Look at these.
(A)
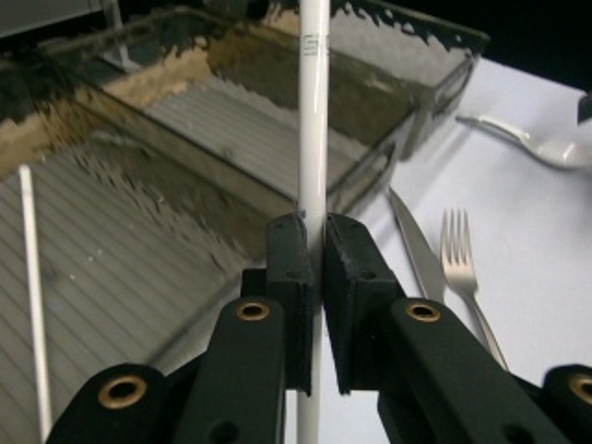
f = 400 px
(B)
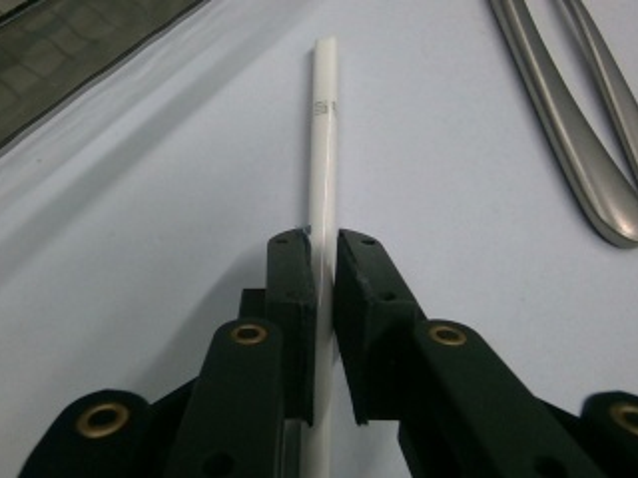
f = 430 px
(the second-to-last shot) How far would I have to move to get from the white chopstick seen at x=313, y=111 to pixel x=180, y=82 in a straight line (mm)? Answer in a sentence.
distance from the white chopstick seen at x=313, y=111 to pixel x=180, y=82 is roughly 367 mm

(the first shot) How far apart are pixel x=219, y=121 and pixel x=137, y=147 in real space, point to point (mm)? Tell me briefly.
Between pixel x=219, y=121 and pixel x=137, y=147, the distance is 159 mm.

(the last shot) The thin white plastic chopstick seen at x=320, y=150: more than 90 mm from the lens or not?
yes

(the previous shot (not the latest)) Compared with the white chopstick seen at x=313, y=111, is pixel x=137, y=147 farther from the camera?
yes

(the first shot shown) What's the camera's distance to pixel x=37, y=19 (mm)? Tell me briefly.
The picture puts pixel x=37, y=19 at a depth of 1440 mm.

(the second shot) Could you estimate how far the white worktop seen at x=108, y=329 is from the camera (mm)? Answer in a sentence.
The distance from the camera to the white worktop seen at x=108, y=329 is 104 mm.

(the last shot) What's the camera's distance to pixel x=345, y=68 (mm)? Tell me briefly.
The distance between the lens and pixel x=345, y=68 is 154 mm.

